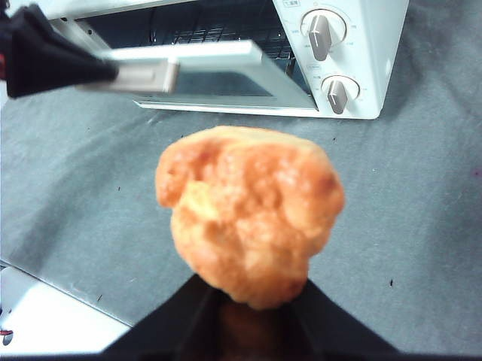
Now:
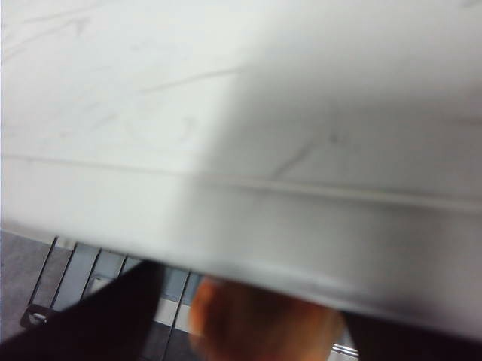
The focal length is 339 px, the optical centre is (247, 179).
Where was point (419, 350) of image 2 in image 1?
on the gripper
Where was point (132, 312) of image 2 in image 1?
on the gripper
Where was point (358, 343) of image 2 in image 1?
on the gripper
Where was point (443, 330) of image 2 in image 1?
on the gripper
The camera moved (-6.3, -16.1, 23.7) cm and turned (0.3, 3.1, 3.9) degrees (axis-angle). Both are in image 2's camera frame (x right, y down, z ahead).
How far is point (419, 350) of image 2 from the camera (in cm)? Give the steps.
Same point in image 1: it moves with the camera, so can't triangulate
Depth ~ 7.1 cm
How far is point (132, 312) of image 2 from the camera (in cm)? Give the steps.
Same point in image 1: it moves with the camera, so can't triangulate
Depth ~ 9.5 cm
